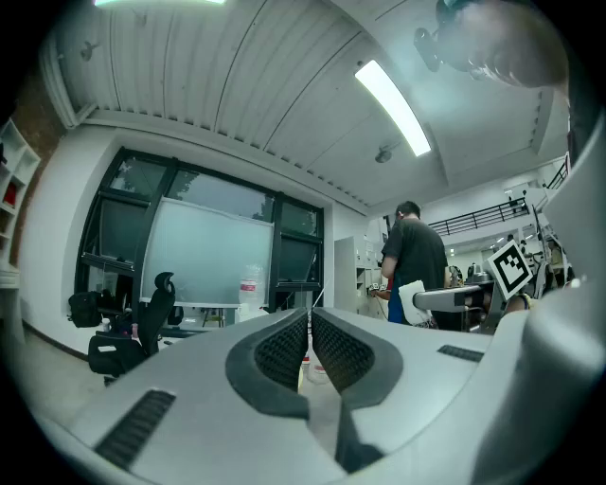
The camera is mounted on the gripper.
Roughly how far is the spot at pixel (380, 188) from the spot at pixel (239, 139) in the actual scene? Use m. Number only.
2.56
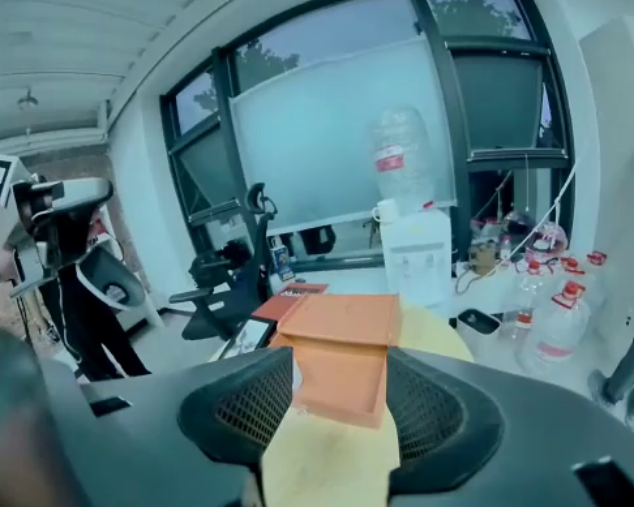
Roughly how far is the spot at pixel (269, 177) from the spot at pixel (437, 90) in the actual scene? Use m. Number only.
1.43
